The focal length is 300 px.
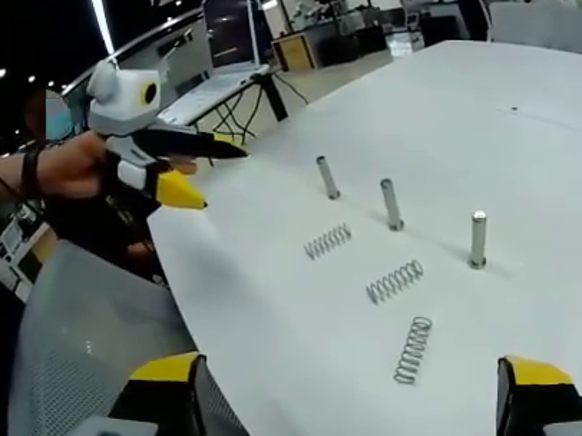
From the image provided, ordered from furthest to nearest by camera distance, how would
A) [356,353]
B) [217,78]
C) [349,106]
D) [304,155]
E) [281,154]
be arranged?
[217,78] → [349,106] → [281,154] → [304,155] → [356,353]

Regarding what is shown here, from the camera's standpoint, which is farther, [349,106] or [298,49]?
[298,49]

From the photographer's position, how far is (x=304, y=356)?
0.238 m

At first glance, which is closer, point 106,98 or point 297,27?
point 106,98

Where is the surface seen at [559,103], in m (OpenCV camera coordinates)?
(0.472, -0.221, 0.360)

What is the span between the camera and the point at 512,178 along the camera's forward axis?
0.285 m

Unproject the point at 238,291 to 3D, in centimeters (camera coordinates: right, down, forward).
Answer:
(-6.0, 8.1, 33.0)

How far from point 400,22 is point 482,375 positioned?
6228mm

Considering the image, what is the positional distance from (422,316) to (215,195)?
425 millimetres

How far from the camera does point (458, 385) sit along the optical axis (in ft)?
0.540

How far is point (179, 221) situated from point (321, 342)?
38.0 centimetres

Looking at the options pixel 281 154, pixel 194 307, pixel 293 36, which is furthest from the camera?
pixel 293 36

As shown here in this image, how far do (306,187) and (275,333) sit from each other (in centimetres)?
23.3

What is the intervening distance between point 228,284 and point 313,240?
11.2cm

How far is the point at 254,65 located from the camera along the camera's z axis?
1.874ft

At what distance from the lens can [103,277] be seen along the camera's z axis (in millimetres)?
320

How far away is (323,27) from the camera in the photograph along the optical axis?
174.43 inches

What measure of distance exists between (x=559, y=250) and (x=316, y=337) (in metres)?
0.239

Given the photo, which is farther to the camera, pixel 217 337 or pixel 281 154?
pixel 281 154

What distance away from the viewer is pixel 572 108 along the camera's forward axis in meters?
0.337

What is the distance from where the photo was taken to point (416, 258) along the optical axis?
0.868 feet

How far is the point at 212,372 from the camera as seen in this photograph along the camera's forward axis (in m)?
0.261

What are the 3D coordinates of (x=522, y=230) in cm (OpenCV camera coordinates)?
(22.0, 1.0, 23.0)
